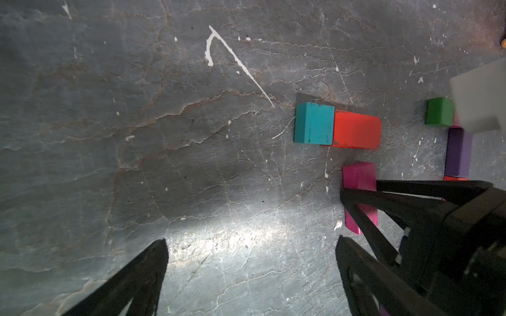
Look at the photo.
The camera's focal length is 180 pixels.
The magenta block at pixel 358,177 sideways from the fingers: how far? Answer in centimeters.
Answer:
right: 9.9
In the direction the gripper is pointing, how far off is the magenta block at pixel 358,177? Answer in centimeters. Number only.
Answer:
7.4
